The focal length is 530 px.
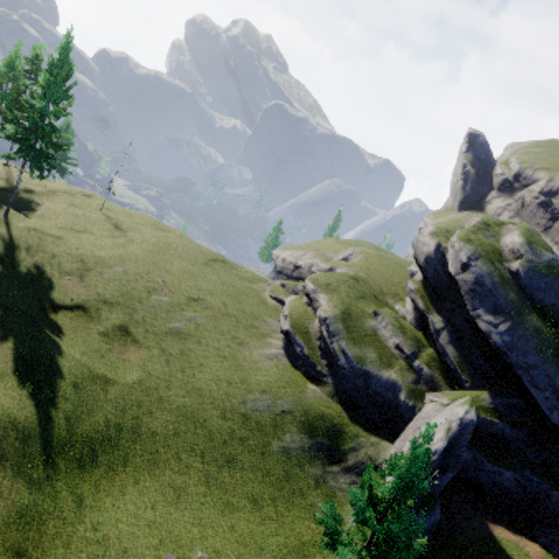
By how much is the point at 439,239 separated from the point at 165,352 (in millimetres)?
21611

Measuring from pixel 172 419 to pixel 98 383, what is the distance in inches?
191

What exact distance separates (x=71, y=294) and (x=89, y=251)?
25.2ft

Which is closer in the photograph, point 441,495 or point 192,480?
point 192,480

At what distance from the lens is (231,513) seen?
89.8 ft

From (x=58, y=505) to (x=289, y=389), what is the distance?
16.8 metres

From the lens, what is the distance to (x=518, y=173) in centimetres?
6676

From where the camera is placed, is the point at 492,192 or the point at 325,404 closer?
the point at 325,404

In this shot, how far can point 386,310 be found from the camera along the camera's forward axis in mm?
40326

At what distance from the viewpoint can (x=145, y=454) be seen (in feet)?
94.0

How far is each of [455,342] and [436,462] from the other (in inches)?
464

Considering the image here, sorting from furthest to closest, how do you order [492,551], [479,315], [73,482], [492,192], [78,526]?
[492,192] → [479,315] → [492,551] → [73,482] → [78,526]

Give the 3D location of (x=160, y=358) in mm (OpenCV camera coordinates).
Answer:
(-8122, 5352, 35541)

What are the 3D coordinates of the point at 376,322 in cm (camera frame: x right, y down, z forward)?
(714, 317, 3984)

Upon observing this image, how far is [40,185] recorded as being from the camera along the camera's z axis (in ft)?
184

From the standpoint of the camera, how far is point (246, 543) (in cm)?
2586

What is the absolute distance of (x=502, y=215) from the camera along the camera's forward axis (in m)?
66.2

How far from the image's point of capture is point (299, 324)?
4054 centimetres

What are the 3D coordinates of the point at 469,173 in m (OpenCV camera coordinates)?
(25.12, -14.13, 71.50)

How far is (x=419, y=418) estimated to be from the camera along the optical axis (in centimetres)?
3289

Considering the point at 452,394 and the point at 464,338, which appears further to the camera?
the point at 464,338

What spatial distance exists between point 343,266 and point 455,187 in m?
30.4

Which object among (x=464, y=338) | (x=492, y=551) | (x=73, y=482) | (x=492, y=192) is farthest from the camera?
(x=492, y=192)
